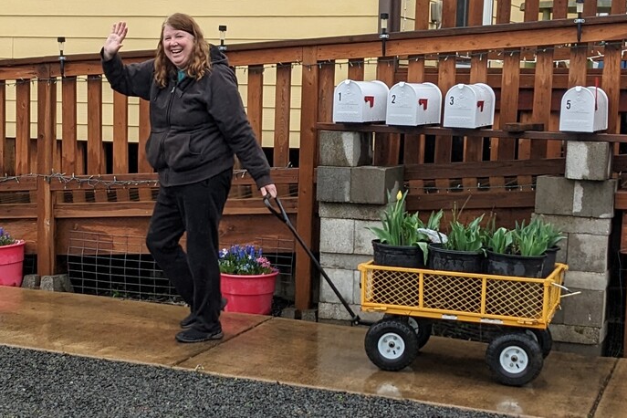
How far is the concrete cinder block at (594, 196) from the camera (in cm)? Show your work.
Edges: (573, 198), (614, 198)
Physical size ≈ 22.6 cm
Size in pixels = 614 - 573 = 41 px
Focal length ≈ 930 px
Distance = focal length · physical size / size in pixels = 930 · 22.6 / 41 = 512.6 cm
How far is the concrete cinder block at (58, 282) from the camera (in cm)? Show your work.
Edges: (39, 284), (72, 284)
Physical size ≈ 23.0 cm
Size in pixels = 72 - 39 = 33 px
Distance = focal length · physical size / size in pixels = 930 · 23.0 / 33 = 648.2 cm
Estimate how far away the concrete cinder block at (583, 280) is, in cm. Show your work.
Edges: (564, 279), (608, 281)
Physical size ≈ 24.0 cm
Size in pixels = √((608 - 564)² + (281 - 279)²) = 44 px
Distance = focal length · physical size / size in pixels = 930 · 24.0 / 44 = 507.3 cm
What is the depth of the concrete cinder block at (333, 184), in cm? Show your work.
Edges: (333, 166), (333, 202)
Physical size ≈ 21.4 cm
Size in pixels = 202 - 166 = 36 px
Distance = focal length · physical size / size in pixels = 930 · 21.4 / 36 = 552.8 cm
